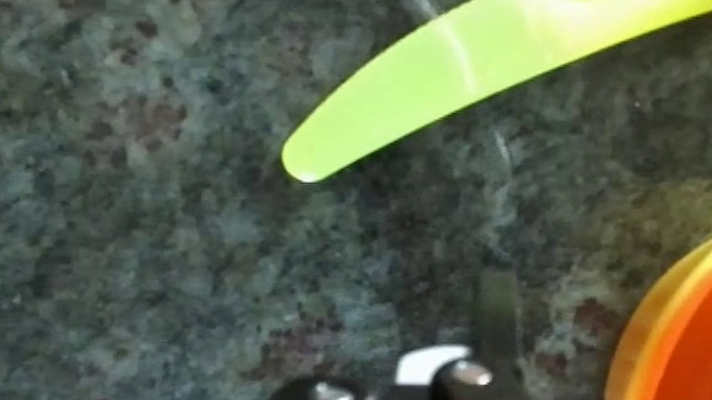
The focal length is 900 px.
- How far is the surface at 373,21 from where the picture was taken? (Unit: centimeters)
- Close to 21.8 centimeters.
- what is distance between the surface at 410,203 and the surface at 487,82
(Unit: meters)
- ~0.035 meters
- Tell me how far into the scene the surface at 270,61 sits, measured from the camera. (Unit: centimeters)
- Estimated at 21.7 centimeters.
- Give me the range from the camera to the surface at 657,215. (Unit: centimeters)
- It's about 22.2 centimeters away.
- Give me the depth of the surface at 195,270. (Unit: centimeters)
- Maybe 21.7 centimeters.
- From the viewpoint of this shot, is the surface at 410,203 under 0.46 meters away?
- yes
